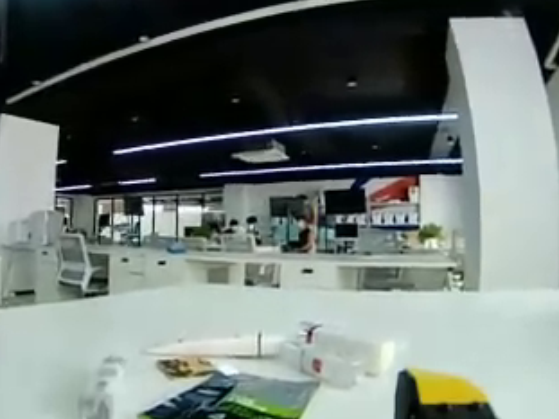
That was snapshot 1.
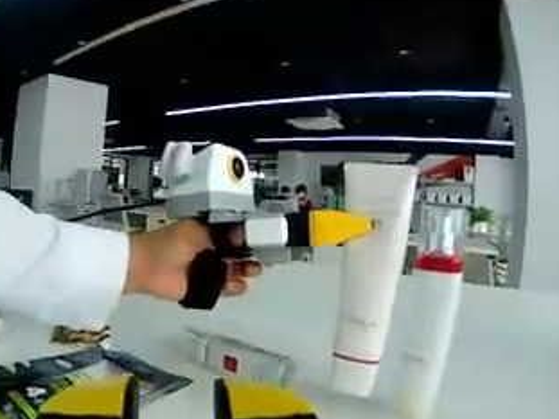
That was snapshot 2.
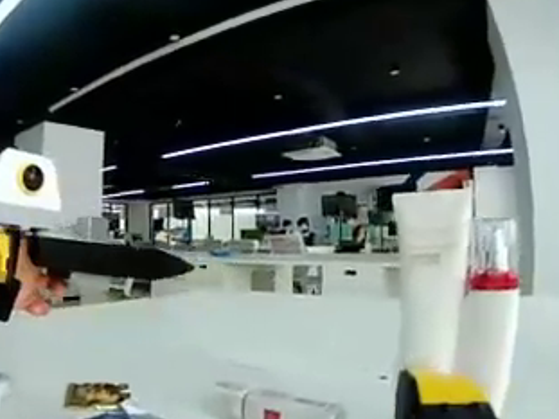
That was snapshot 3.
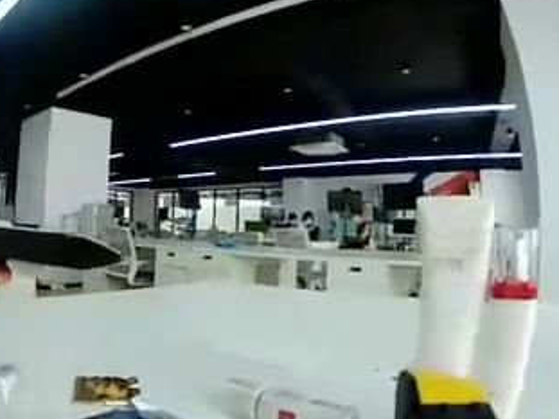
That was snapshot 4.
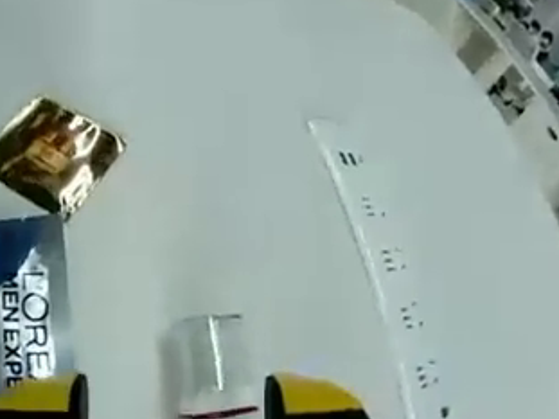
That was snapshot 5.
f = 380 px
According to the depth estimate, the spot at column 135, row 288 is 16 centimeters from the camera.
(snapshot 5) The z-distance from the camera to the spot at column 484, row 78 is 267 centimeters.
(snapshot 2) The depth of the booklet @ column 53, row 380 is 24 centimeters.
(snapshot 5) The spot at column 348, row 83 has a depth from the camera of 37 centimeters.
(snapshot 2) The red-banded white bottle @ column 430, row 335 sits 26 centimeters from the camera.
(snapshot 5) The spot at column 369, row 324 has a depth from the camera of 22 centimeters.
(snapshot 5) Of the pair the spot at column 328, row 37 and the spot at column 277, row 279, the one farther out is the spot at column 328, row 37.
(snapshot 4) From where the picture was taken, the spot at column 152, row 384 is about 34 centimeters away.
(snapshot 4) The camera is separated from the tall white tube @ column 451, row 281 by 25 centimeters.
